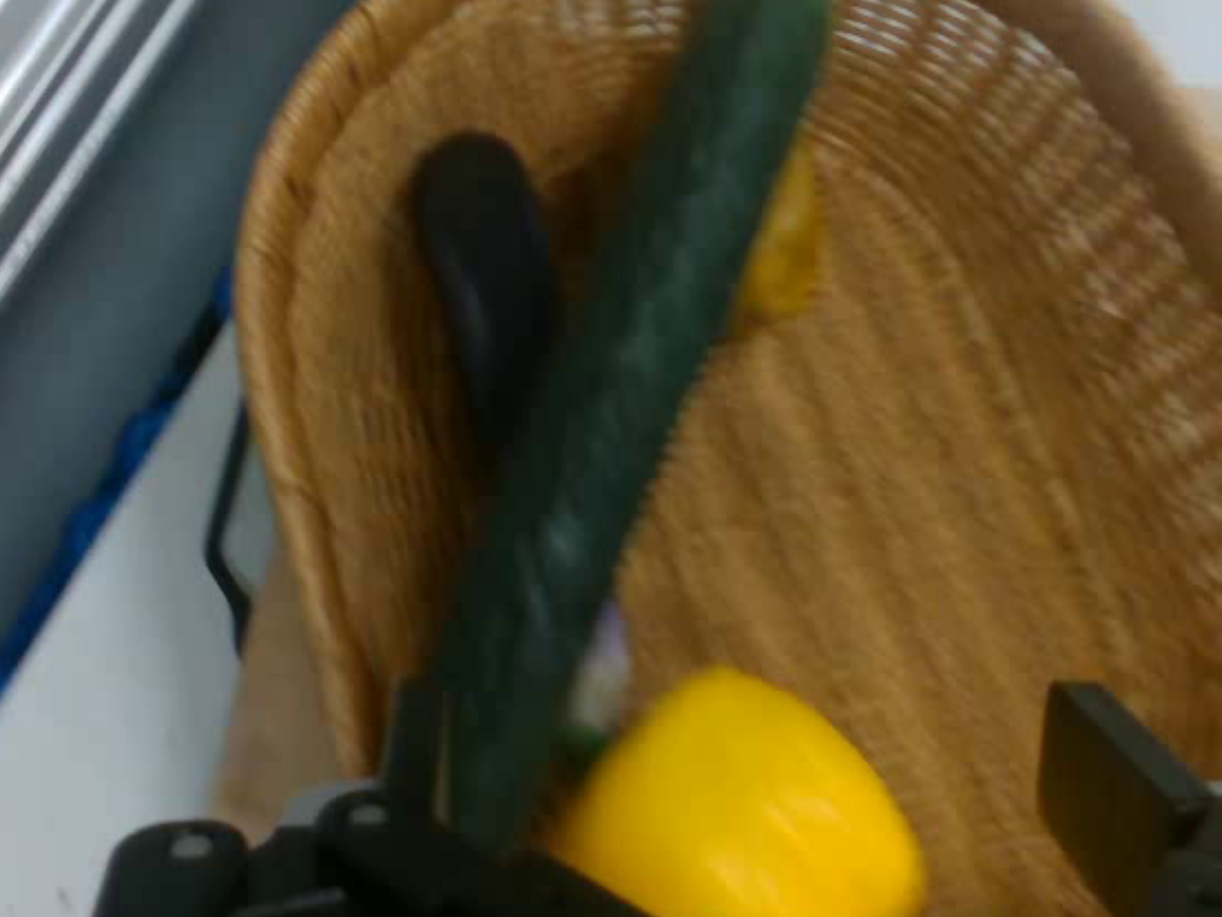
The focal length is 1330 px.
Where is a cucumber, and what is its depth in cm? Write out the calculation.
Position in the image: (581, 468)
Edges: (553, 359), (679, 408)
Size in pixels = sqrt((679 - 553)^2 + (408 - 359)^2) = 135 px
True size ≈ 3.3 cm
Distance = focal length * true size / size in pixels = 1330 * 3.3 / 135 = 32.5 cm
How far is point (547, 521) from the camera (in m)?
0.30
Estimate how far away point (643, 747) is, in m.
0.31
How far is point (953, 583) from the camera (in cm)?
39.1
